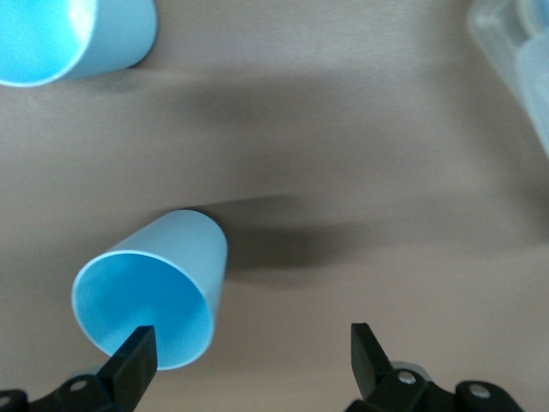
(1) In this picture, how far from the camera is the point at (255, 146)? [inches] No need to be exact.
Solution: 9 in
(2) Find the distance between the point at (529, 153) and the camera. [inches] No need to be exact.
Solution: 8 in
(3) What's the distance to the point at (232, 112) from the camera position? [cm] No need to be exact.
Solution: 22 cm
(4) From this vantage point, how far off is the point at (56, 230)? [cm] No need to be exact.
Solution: 26 cm
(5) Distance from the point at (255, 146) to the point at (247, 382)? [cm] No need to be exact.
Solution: 22 cm
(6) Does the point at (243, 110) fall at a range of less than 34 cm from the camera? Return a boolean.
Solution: true
